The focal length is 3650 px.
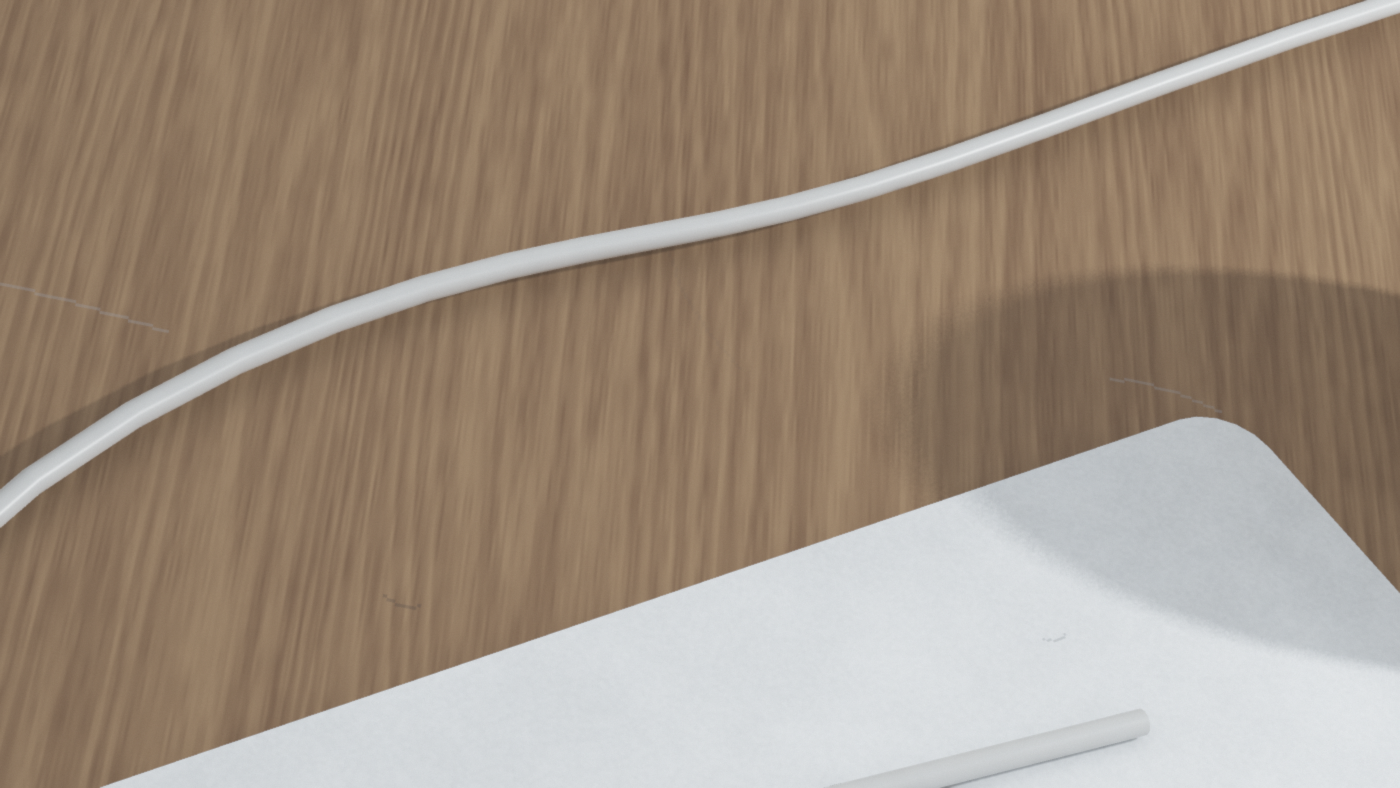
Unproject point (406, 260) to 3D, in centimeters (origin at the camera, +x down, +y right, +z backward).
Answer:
(-1.7, -3.8, -46.8)

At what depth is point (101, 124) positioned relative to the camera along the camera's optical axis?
18.62 inches

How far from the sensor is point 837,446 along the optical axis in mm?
461

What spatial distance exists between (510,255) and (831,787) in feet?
0.292

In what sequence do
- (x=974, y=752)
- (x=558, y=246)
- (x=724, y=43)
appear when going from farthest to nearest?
(x=724, y=43), (x=558, y=246), (x=974, y=752)

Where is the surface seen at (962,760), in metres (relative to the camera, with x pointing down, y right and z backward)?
(0.042, 0.030, -0.421)

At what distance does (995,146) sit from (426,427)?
100 millimetres

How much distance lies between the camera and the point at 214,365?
1.440 ft

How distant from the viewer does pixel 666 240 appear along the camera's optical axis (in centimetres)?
47.5

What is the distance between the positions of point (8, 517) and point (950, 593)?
0.372 feet

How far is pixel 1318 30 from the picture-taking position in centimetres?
53.8

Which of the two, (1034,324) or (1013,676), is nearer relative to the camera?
(1013,676)

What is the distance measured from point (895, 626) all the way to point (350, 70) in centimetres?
11.4

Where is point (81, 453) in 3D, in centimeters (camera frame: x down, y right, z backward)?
(0.7, -7.2, -42.5)

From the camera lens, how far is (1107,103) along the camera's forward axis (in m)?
0.514

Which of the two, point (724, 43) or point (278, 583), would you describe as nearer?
point (278, 583)

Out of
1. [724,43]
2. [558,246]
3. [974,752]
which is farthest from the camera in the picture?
[724,43]

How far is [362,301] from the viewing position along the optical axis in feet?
1.484

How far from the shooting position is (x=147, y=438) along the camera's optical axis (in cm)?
43.6

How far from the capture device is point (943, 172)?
0.498 meters

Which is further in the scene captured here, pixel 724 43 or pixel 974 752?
pixel 724 43

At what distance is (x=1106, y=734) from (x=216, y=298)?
0.402 feet

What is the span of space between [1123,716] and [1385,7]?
158 millimetres
